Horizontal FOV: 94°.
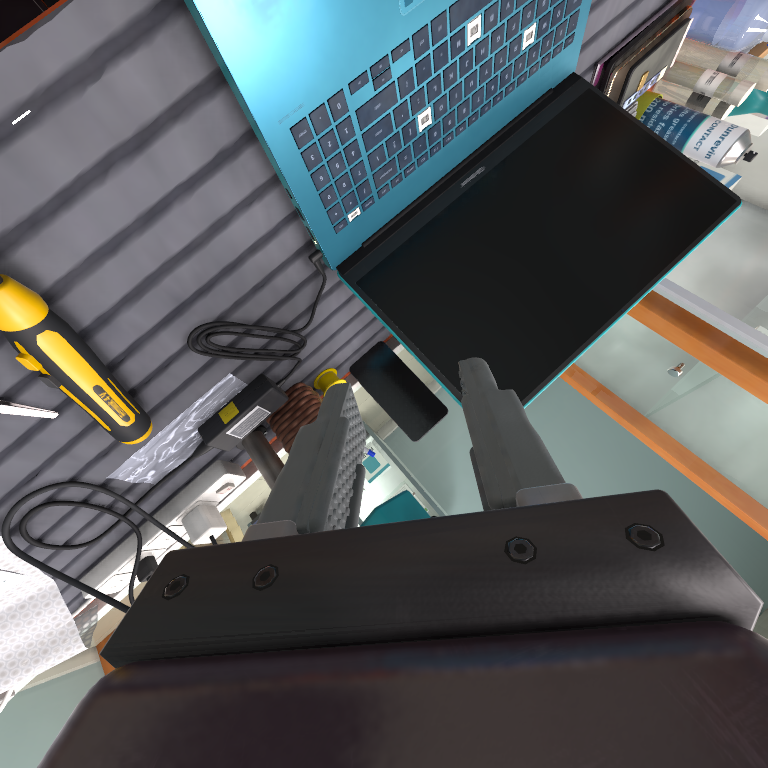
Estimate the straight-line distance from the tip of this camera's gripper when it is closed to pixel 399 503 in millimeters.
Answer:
162

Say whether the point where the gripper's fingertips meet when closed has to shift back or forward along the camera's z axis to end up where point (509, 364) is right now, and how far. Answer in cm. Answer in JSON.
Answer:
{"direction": "forward", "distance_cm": 18.7}

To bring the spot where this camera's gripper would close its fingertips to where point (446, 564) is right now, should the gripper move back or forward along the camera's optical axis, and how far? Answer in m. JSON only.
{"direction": "back", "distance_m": 0.097}

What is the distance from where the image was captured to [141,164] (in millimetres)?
229

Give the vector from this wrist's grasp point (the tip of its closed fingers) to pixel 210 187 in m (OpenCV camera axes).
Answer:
(-0.140, -0.152, 0.111)

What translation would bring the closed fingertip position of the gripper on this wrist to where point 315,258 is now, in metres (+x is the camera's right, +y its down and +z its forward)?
(-0.078, -0.130, 0.197)

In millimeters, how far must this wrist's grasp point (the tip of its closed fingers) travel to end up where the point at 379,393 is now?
403

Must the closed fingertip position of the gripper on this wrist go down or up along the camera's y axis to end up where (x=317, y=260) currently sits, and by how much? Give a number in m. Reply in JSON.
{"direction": "up", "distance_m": 0.129}

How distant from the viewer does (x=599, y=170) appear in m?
0.375

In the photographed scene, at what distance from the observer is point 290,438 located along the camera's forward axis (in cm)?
47.4

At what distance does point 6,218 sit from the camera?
0.206 m

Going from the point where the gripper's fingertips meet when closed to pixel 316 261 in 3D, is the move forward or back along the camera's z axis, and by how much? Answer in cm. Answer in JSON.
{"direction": "forward", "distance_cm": 20.0}

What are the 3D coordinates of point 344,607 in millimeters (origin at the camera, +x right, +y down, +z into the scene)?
(-6, 34, 54)

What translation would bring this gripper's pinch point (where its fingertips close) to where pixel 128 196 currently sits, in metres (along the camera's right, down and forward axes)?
(-0.180, -0.131, 0.083)

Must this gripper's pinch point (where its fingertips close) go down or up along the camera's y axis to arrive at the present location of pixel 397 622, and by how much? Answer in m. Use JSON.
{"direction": "down", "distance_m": 0.027}

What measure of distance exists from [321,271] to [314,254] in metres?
0.022

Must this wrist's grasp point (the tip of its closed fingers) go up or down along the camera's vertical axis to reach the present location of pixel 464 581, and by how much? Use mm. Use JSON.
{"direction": "down", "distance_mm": 23}

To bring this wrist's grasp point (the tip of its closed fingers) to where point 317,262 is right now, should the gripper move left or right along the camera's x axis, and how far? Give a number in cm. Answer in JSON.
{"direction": "left", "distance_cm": 7.7}
